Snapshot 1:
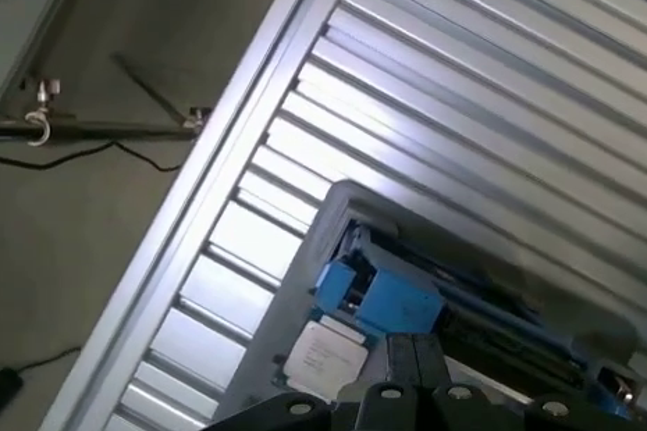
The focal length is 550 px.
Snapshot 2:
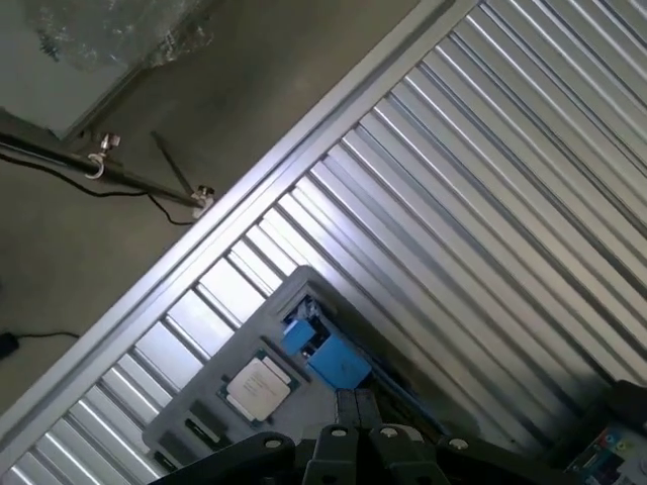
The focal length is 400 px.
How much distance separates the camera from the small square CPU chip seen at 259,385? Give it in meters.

Approximately 0.323 m

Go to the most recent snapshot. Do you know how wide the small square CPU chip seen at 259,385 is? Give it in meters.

Approximately 0.050 m

